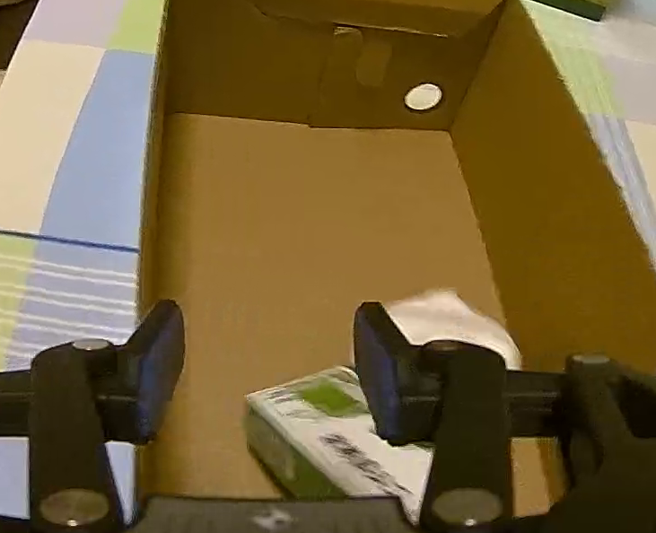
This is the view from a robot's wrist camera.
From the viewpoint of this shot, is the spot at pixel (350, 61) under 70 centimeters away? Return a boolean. True
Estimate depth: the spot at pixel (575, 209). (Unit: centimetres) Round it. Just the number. 33
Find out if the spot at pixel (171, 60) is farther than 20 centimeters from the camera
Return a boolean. True
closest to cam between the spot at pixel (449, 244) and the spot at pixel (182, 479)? spot at pixel (182, 479)
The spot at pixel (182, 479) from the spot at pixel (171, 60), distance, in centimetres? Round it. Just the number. 25
